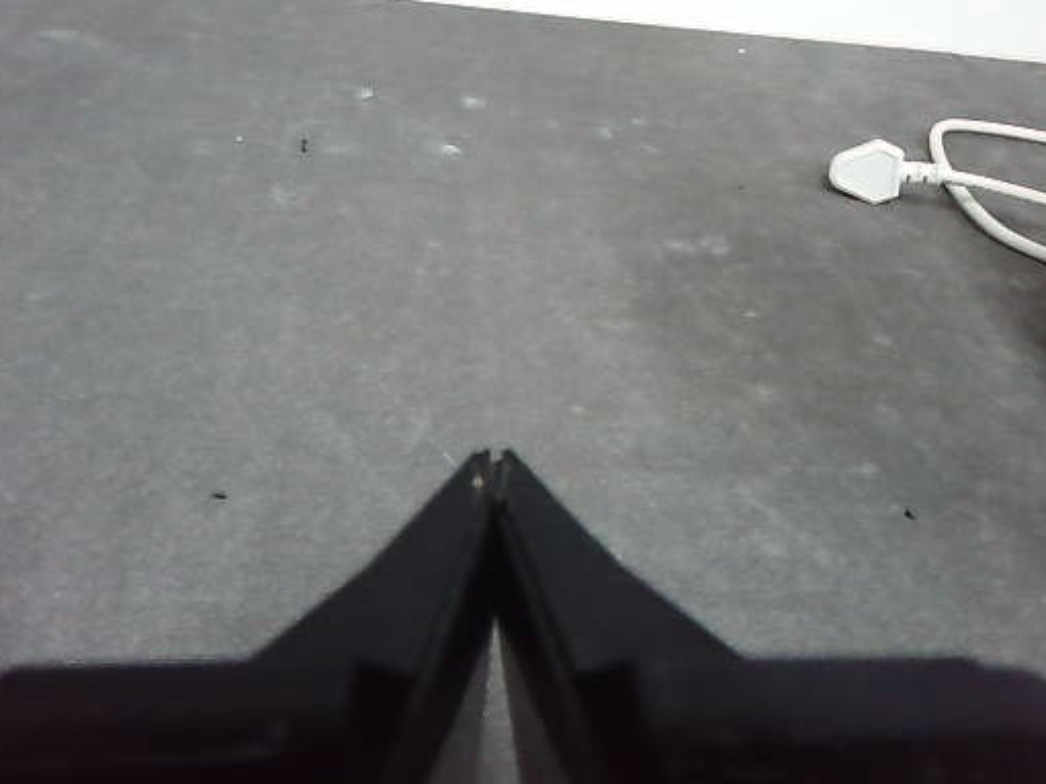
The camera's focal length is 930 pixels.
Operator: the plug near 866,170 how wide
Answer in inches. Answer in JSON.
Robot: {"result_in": 1.4}
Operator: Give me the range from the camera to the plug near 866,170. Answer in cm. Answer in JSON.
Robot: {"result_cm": 50.7}
